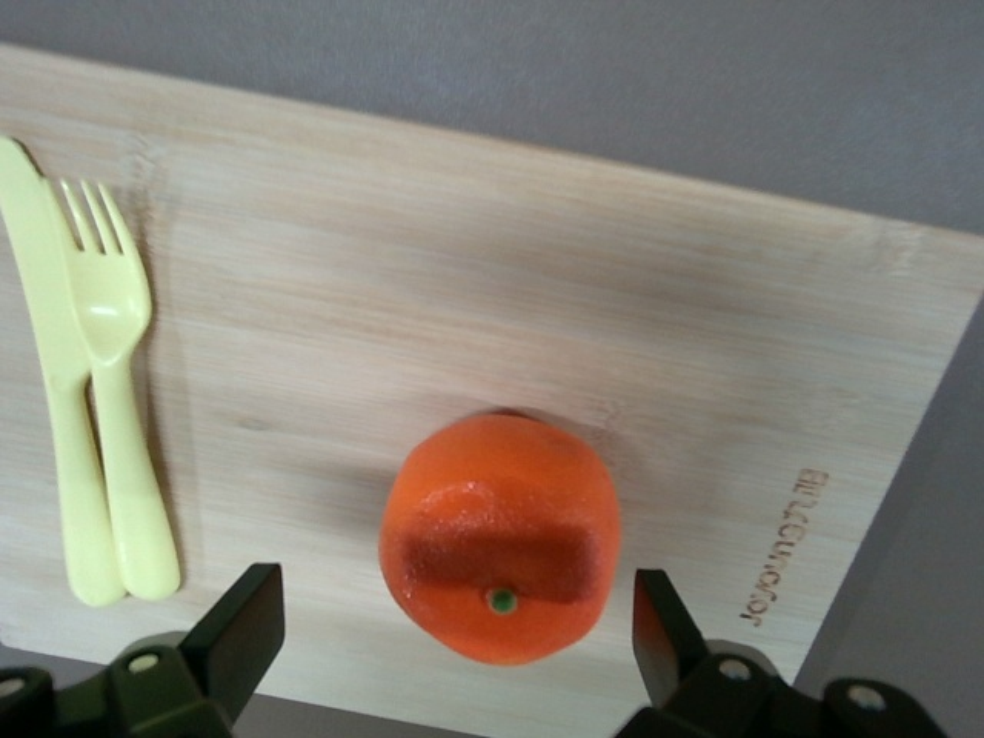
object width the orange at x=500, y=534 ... 0.068 m
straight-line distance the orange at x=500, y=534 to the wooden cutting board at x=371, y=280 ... 0.089 m
